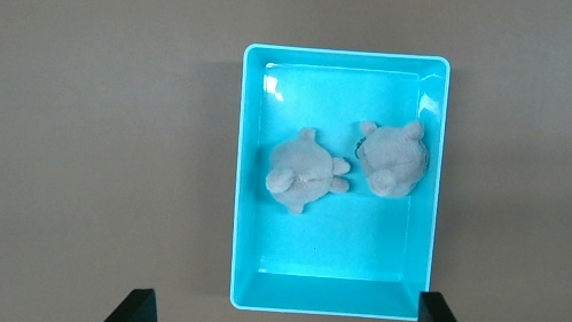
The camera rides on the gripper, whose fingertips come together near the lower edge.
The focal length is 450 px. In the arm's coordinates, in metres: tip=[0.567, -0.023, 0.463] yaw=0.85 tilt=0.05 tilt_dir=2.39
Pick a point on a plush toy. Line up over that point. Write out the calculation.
Plush toy: at (300, 178)
Spot straight below the gripper: (307, 184)
Gap right in the image ≈ -0.009 m
Gap up in the image ≈ 0.010 m
Image right, in the arm's axes = (cos(yaw), sin(yaw)) = (cos(0.85), sin(0.85)) = (0.660, 0.751)
Image up, in the arm's axes = (-sin(yaw), cos(yaw)) = (-0.751, 0.660)
Move = gap right · image right + gap up · image up = -0.009 · (0.660, 0.751) + 0.010 · (-0.751, 0.660) = (-0.013, 0.000) m
Target = tip + move = (0.567, -0.023) + (-0.013, 0.000) = (0.554, -0.023) m
Length of the move = √((-0.013)² + 0.000²) = 0.013 m
Already lined up (within 0.02 m)? 0.013 < 0.02, so yes
